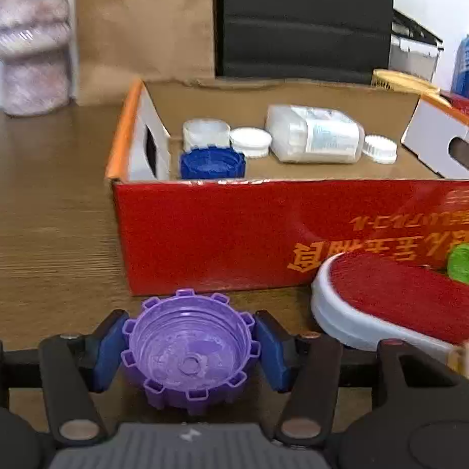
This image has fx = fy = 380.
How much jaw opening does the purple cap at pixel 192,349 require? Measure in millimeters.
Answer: ~47 millimeters
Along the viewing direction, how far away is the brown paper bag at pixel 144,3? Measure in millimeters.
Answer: ~474 millimeters
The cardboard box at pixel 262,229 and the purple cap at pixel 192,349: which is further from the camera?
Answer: the cardboard box
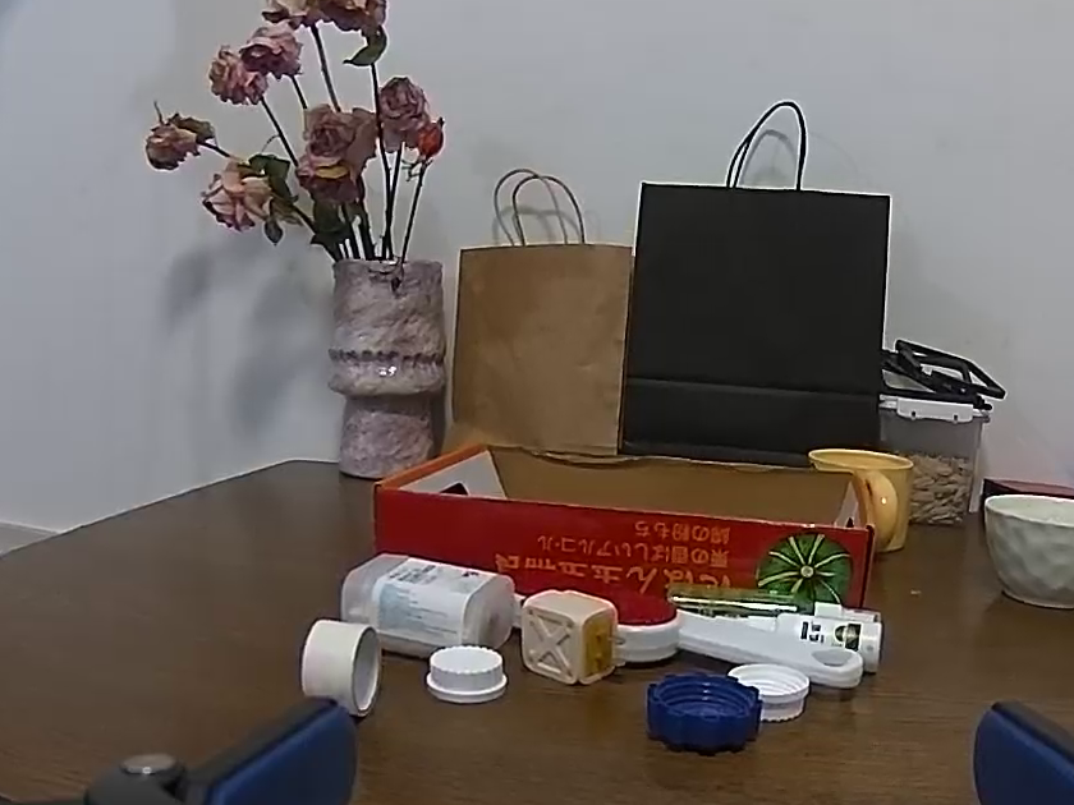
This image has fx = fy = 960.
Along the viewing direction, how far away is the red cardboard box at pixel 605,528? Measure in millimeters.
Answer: ~602 millimeters
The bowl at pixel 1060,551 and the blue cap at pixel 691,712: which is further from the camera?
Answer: the bowl
